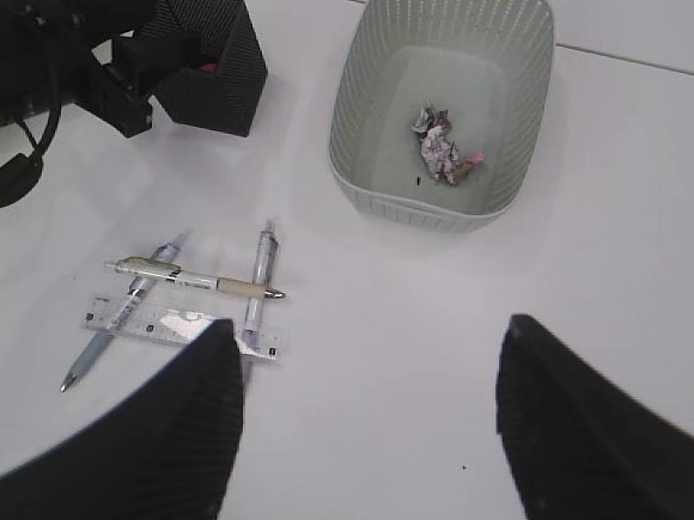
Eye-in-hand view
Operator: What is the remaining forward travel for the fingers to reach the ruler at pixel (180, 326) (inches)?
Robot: Still 11.9 in.
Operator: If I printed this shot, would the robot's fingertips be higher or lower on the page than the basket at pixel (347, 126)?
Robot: The robot's fingertips are lower in the shot.
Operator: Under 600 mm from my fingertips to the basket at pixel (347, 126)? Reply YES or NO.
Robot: YES
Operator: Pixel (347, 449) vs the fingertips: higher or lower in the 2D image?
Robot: Pixel (347, 449) is lower in the 2D image.
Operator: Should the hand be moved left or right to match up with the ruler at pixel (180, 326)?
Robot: I'd say left.
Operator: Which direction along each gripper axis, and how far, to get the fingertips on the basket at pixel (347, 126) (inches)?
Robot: Go 0.4 in to the left, 2.5 in down and 14.7 in forward.
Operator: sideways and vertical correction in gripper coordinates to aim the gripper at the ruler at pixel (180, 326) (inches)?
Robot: The sideways and vertical offset from the gripper's axis to the ruler at pixel (180, 326) is 5.8 in to the left and 8.3 in down.
